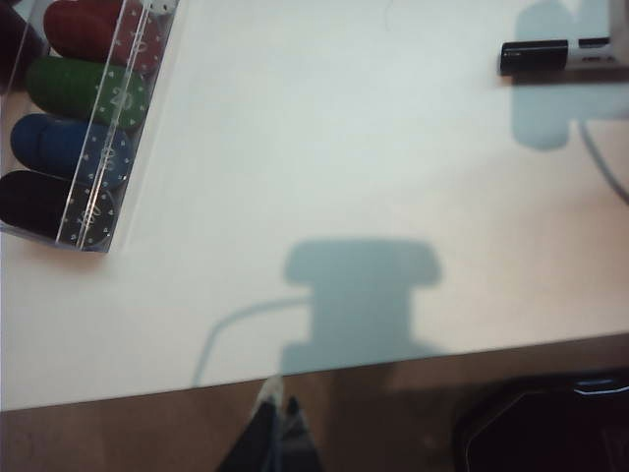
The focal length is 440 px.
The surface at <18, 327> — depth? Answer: Around 32.0cm
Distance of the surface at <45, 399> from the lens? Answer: Around 30.6cm
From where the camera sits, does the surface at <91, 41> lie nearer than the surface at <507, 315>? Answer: No
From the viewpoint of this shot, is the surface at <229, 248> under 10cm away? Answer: No
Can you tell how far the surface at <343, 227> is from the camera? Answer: Around 26.0cm
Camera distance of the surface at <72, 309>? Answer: Around 30.8cm
